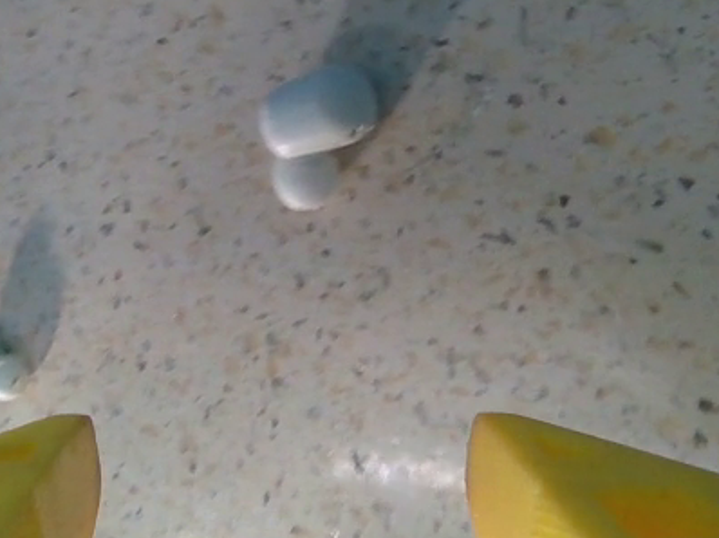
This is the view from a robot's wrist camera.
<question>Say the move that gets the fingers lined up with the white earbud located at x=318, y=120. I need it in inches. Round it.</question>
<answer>Right by 0 inches, then up by 1 inch</answer>
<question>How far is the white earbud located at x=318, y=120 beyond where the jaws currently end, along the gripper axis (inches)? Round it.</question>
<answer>2 inches</answer>
